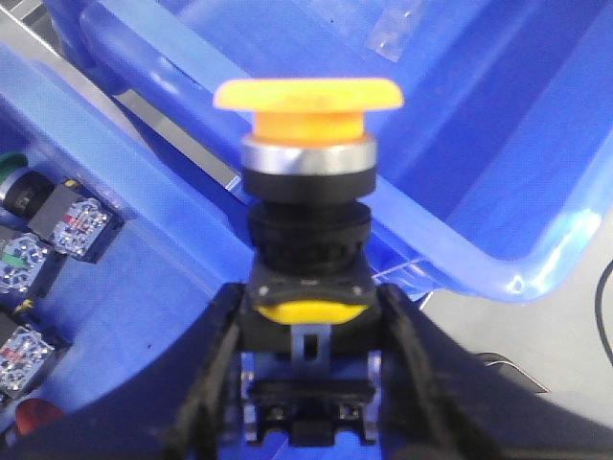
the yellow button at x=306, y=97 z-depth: 9.1 centimeters
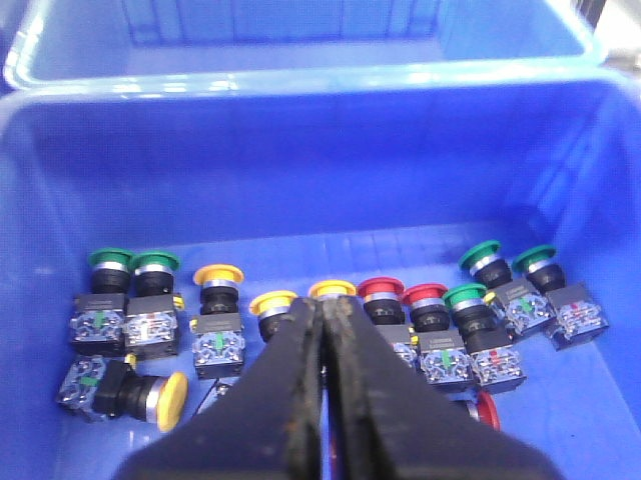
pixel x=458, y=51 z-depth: 57.8 centimeters
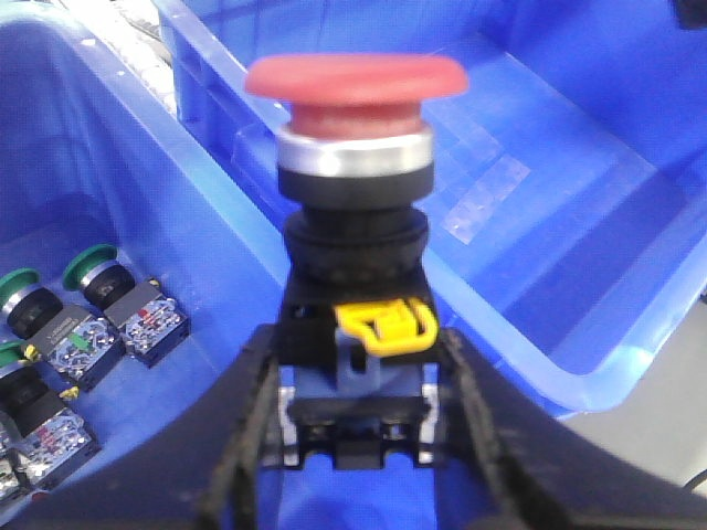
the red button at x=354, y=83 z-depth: 9.1 centimeters
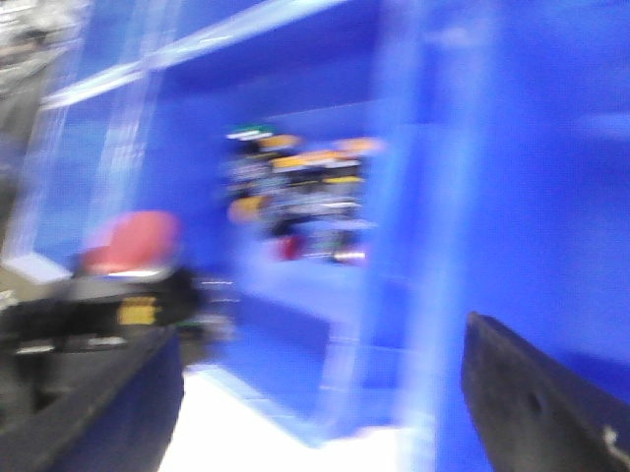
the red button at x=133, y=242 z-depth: 22.5 centimeters
